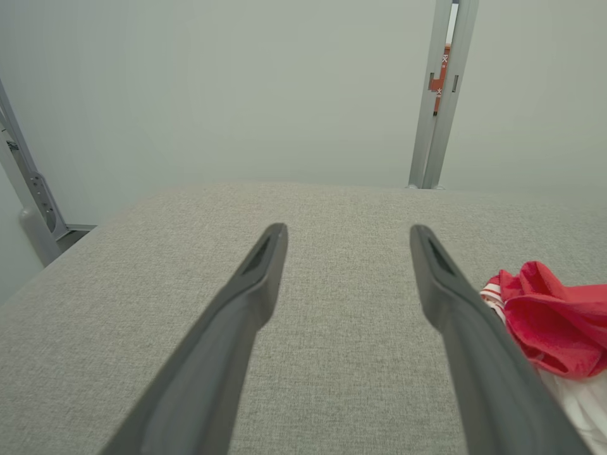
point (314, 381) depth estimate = 206 mm
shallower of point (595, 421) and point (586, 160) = point (595, 421)
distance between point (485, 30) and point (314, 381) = 714 mm
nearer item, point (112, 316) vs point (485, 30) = point (112, 316)
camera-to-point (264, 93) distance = 698 mm
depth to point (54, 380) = 222 mm
